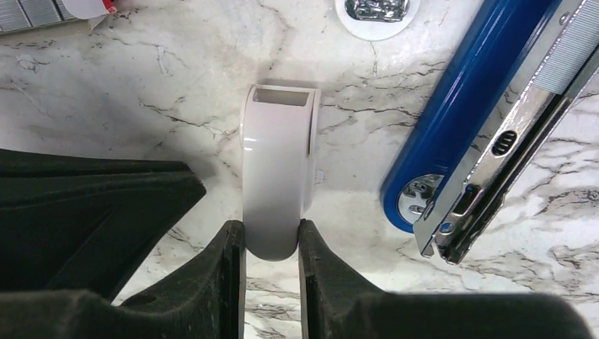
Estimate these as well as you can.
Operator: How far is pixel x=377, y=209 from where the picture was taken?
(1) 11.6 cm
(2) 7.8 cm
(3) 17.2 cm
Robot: 3
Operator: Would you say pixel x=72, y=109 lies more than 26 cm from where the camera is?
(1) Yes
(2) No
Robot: 2
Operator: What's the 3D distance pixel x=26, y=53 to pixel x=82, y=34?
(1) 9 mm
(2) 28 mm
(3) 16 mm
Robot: 2
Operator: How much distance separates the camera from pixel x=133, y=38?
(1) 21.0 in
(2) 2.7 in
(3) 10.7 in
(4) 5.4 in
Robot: 4
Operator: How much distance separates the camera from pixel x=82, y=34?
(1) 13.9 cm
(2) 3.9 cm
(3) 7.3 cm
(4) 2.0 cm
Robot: 1
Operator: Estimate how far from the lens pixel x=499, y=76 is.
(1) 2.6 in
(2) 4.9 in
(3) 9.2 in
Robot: 2
